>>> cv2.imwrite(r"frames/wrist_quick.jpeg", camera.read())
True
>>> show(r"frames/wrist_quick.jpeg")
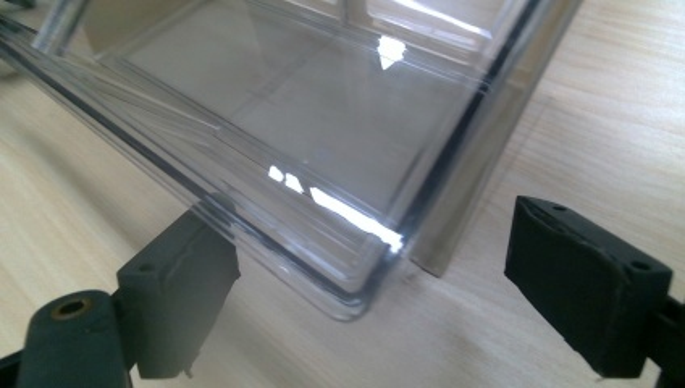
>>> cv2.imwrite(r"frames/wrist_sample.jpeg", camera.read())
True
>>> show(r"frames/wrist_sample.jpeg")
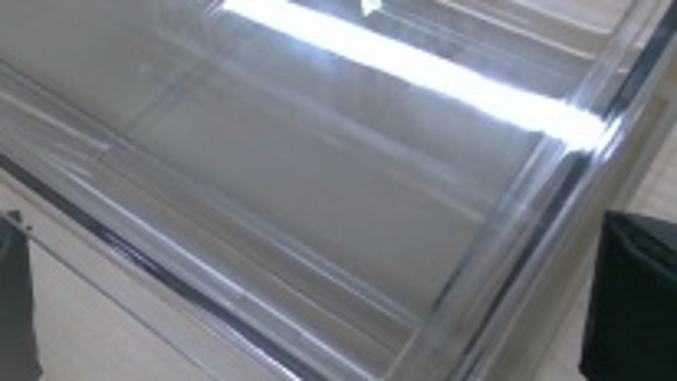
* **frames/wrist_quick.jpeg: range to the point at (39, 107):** 22.8 centimeters
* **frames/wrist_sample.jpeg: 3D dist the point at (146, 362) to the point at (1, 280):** 10.6 centimeters
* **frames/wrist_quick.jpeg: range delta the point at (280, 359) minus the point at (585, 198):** -2.6 centimeters
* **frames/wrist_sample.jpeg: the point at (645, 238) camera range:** 9.3 centimeters
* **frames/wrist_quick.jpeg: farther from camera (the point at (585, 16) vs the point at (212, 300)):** the point at (585, 16)
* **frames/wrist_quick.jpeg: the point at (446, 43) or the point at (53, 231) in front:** the point at (53, 231)
